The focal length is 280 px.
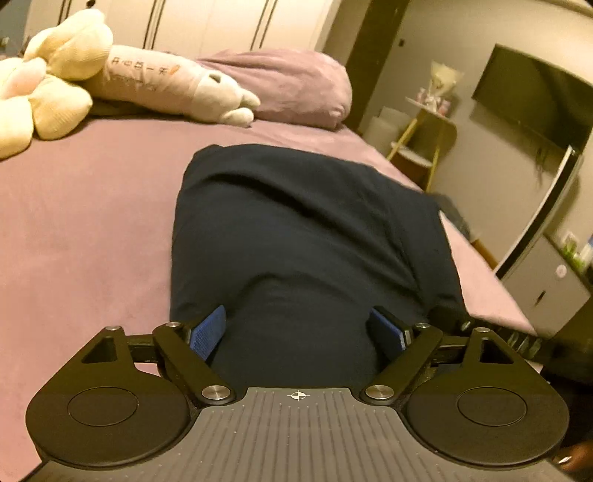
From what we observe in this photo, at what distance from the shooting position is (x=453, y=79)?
1.566 meters

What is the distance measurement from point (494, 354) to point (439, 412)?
4.3 centimetres

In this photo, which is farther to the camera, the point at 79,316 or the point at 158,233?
the point at 158,233

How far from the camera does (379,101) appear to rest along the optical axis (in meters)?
2.690

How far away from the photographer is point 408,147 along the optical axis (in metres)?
2.169

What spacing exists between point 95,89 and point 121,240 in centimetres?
49.9

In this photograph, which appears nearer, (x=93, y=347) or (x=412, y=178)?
(x=93, y=347)

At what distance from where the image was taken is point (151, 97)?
522 millimetres

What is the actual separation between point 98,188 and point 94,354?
35.1 centimetres

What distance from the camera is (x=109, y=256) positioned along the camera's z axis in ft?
0.793

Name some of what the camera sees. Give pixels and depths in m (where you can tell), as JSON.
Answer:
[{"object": "purple pillow", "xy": [297, 85], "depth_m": 0.733}, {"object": "dark wall-mounted screen", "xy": [534, 96]}, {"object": "dark navy garment", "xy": [297, 230]}, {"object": "purple bedspread", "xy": [85, 230], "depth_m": 0.255}]

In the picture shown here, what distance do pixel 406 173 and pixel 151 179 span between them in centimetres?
209.9

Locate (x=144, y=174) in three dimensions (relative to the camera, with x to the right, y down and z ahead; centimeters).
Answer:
(-23.7, -11.1, 37.3)

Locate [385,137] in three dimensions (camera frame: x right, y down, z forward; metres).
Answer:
(0.742, -0.903, 2.094)

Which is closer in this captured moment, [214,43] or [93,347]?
[93,347]

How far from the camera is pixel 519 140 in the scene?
1276 millimetres

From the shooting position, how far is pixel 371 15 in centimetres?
264.7

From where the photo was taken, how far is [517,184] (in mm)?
1335
